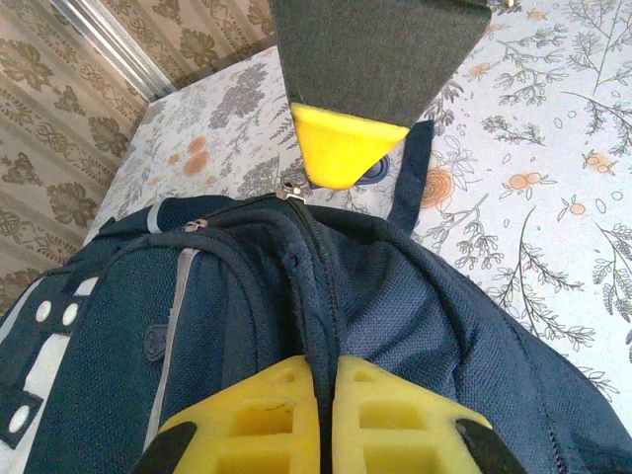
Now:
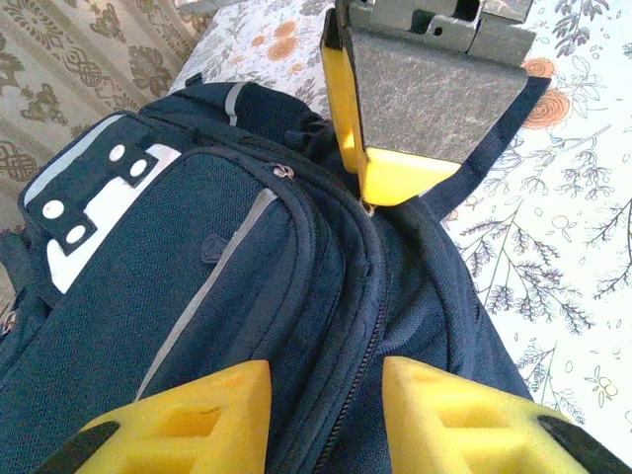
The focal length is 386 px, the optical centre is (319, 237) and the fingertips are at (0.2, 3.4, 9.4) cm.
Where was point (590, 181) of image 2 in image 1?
[482, 250]
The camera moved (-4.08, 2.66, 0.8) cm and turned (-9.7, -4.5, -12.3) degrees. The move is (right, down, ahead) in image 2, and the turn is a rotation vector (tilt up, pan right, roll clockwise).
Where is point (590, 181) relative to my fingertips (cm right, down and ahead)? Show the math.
Match in image 1: (482, 250)
Lens distortion: small
Without the rotation = (482, 250) rotated by (9.7, 4.5, 12.3) degrees = (519, 223)
Disparity in x = 519 - 590 = -71 px
Pixels from centre = 519 - 319 = 200 px
Depth = (focal length * move right - pixels from centre * move ahead) / disparity = (386 * (-4.08) - 200 * 0.8) / (-71) = (-1574.88 - 160) / (-71) = -1734.88 / (-71) = 24.4 cm
Right of the camera: about 17.3 cm
Down from the camera: about -3.6 cm
Offset = (right, down, depth) - fingertips = (17.3, -3.6, 24.4) - (0.2, 3.4, 9.4) = (17.1, -7.0, 15.0) cm
Between the fingers? no
